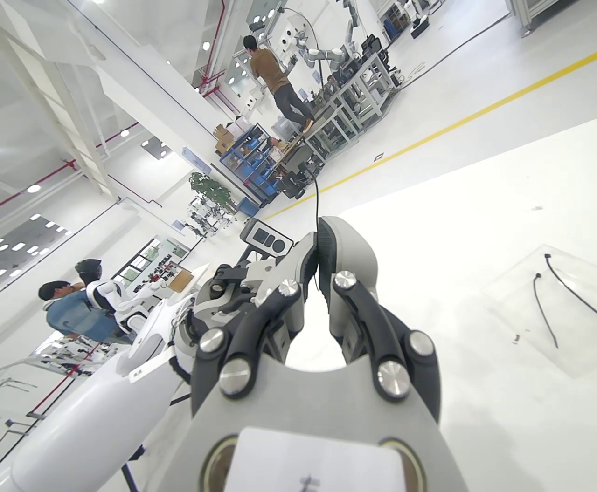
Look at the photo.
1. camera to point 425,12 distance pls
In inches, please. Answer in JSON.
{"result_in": 183.8}
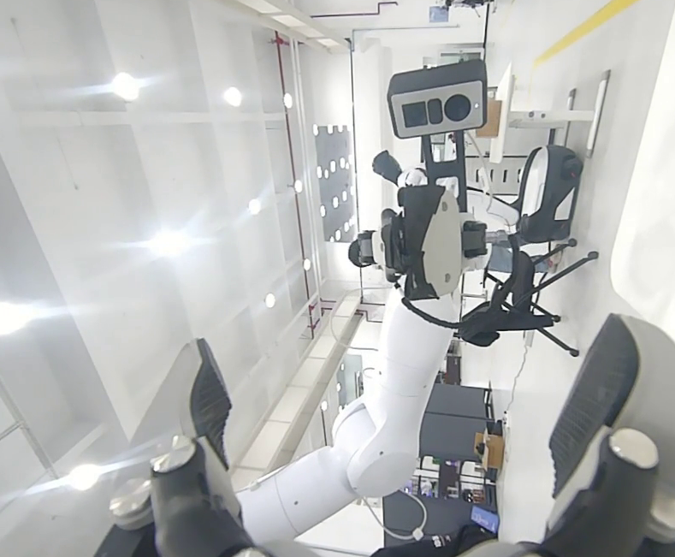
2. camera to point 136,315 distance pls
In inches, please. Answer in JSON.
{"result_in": 173.4}
